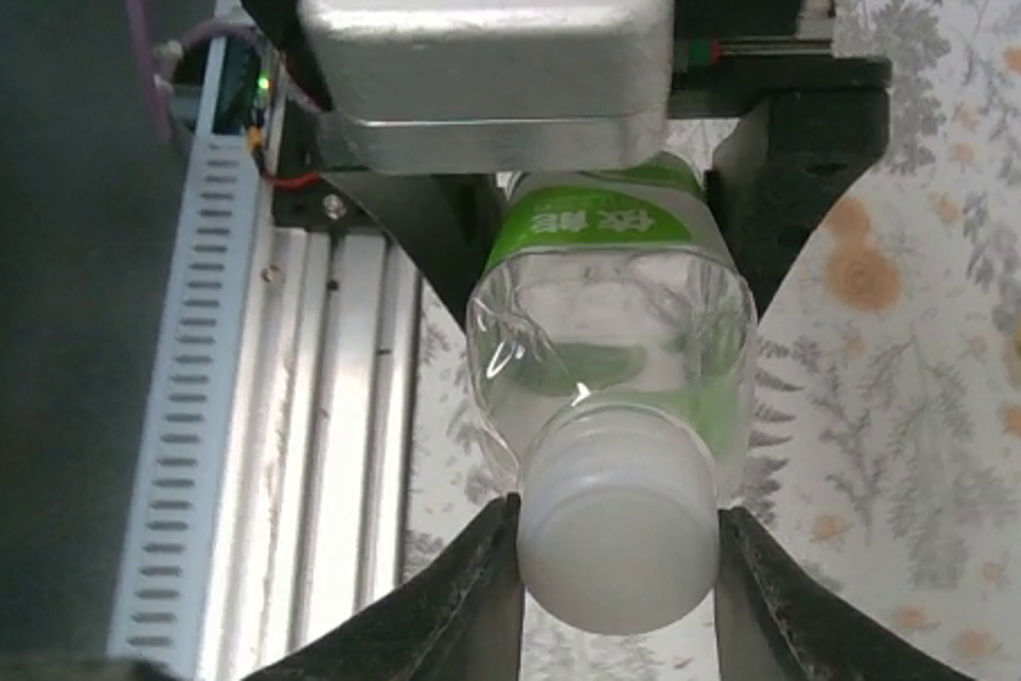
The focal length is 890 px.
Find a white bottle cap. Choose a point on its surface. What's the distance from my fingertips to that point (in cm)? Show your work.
Where the fingertips would meet: pixel (622, 523), depth ≈ 14.9 cm
White bottle cap: pixel (616, 481), depth ≈ 12.7 cm
Forward = object depth - fingertip depth = 12.7 - 14.9 = -2.2 cm
Right of the fingertips ≈ -0.1 cm
Down from the fingertips ≈ -0.9 cm
Straight-line distance = √(forward² + right² + down²) = √((-2.2)² + (-0.1)² + (-0.9)²) = 2.4 cm
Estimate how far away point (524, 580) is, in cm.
13.6
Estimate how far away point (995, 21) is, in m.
0.608
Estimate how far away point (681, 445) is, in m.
0.135
